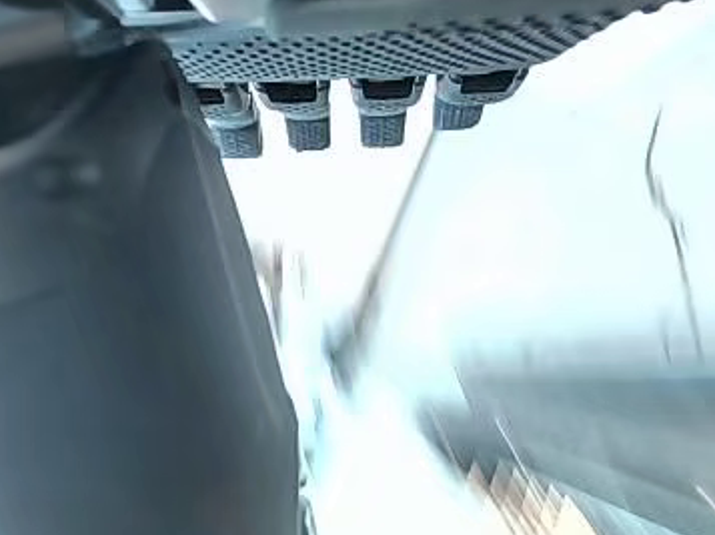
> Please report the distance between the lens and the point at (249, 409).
around 7.0 centimetres
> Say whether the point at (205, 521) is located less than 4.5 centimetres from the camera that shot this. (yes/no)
no
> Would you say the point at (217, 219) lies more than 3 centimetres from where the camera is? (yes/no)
yes
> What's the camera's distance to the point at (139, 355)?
around 5.8 centimetres
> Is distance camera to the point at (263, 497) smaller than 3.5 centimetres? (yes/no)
no
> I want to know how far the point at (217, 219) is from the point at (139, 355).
around 1.7 centimetres
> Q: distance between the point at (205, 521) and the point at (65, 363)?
around 2.5 centimetres
